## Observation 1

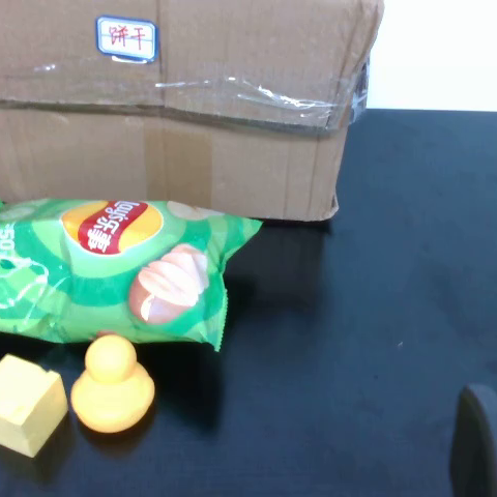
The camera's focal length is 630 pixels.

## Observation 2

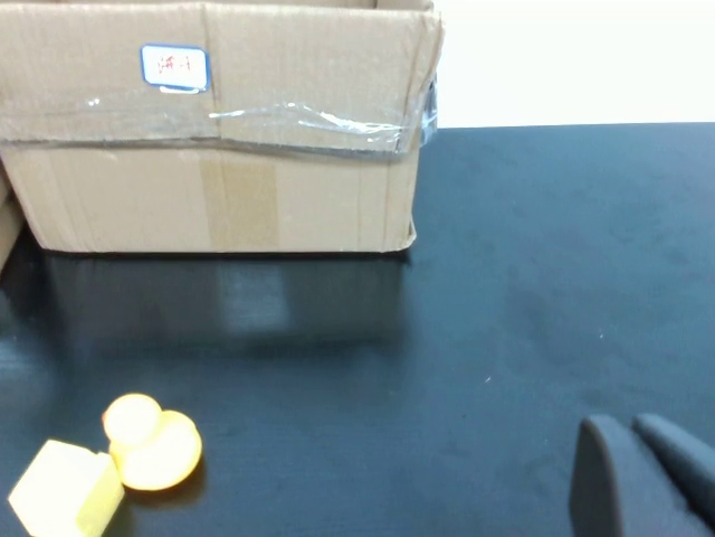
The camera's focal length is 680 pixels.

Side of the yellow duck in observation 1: left.
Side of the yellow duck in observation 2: left.
